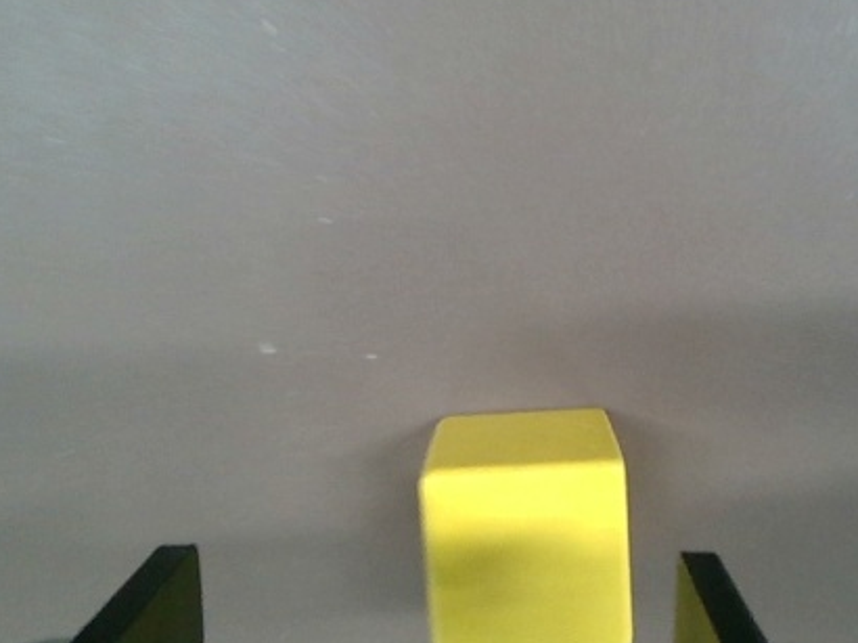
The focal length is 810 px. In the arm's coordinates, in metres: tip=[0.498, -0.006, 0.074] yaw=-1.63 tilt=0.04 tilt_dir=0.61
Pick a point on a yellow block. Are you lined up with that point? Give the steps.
Yellow block: pixel (524, 505)
Going straight down, the gripper lands at: (453, 532)
Gap right in the picture: about 0.017 m
Gap up in the picture: about 0.006 m
Picture right, in the arm's axes = (cos(yaw), sin(yaw)) = (cos(-1.63), sin(-1.63)) = (-0.059, -0.998)
Picture up, in the arm's axes = (-sin(yaw), cos(yaw)) = (0.998, -0.059)
Move = gap right * picture right + gap up * picture up = 0.017 * (-0.059, -0.998) + 0.006 * (0.998, -0.059) = (0.005, -0.017) m
Target = tip + move = (0.498, -0.006) + (0.005, -0.017) = (0.503, -0.023) m
Distance to move = sqrt(0.005^2 + (-0.017)^2) = 0.018 m
Lined up (within 0.02 m)? 0.018 < 0.02, so yes
